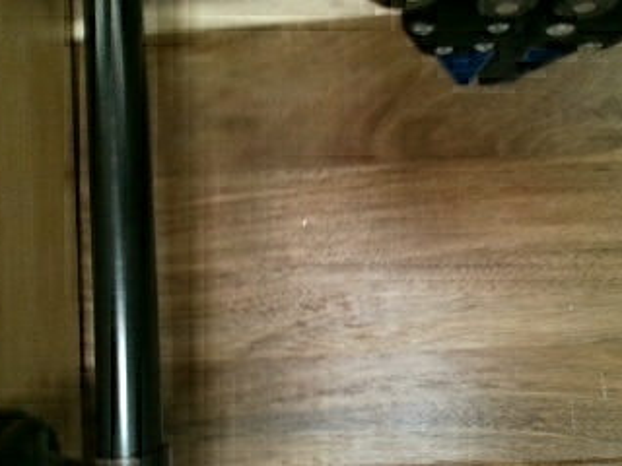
The camera's distance to point (x=111, y=171) comes out to 8.7 inches.
The range from the camera to the dark walnut cutting board at pixel (x=446, y=292) is 10.5 inches.
The distance from the camera to point (x=201, y=164) exceeds that to point (x=113, y=191) by 2.8 inches.
The depth of point (x=512, y=286) is 10.3 inches.
The dark walnut cutting board at pixel (x=446, y=292) and point (x=352, y=329) are 1.8 inches apart.
The actual distance between point (x=111, y=171) and point (x=201, y=164) is close to 2.9 inches.
